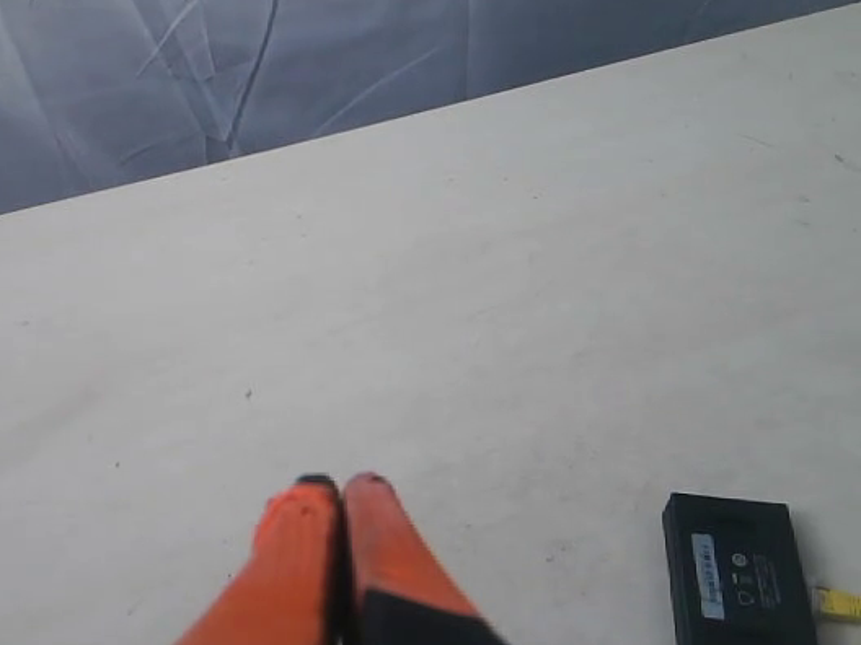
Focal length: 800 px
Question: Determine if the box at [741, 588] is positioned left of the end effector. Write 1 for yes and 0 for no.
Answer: 0

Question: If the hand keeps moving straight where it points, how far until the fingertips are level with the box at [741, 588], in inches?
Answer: 7.7 inches

